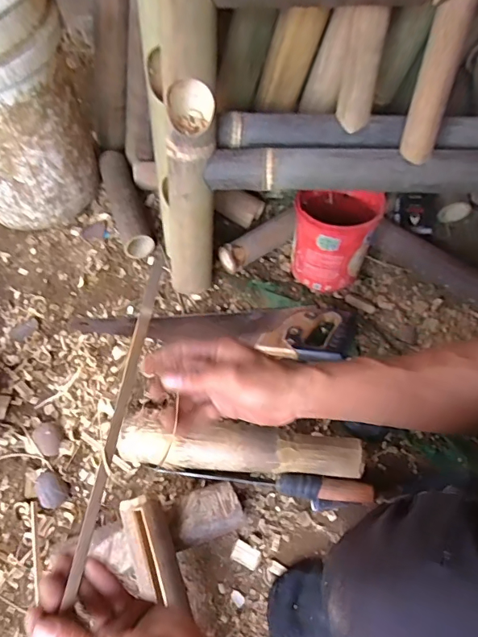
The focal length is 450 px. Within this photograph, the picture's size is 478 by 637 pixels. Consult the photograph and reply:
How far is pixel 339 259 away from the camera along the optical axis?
81.8 centimetres

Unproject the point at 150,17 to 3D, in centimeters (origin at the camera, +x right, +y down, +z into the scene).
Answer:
(-12.4, -39.9, 66.6)

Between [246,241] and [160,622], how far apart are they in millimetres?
692

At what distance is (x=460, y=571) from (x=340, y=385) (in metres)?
0.198

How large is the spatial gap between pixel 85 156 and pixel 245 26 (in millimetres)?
377

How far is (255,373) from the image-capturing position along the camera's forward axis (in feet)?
1.251

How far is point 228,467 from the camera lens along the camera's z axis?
2.123 feet

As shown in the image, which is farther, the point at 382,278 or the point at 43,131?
the point at 382,278

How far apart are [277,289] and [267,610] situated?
0.537m

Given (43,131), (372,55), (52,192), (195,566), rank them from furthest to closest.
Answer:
(52,192), (43,131), (372,55), (195,566)

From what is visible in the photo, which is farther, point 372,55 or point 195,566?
point 372,55

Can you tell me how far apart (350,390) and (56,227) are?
2.583 feet

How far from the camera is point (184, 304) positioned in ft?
2.839

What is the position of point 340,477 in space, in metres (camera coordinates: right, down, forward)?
(0.148, 0.236, 0.650)

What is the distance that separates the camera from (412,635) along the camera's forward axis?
18.5 cm

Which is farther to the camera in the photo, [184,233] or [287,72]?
[287,72]

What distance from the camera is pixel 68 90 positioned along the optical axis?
0.843m

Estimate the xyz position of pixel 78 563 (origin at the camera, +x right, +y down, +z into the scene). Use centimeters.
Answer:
(-12.2, 18.7, 31.0)

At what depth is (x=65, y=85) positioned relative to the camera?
83.4cm

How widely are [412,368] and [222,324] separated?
1.446ft

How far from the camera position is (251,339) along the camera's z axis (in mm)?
789

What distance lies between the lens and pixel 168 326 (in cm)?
81.3

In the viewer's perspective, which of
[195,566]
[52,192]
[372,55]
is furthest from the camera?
[52,192]
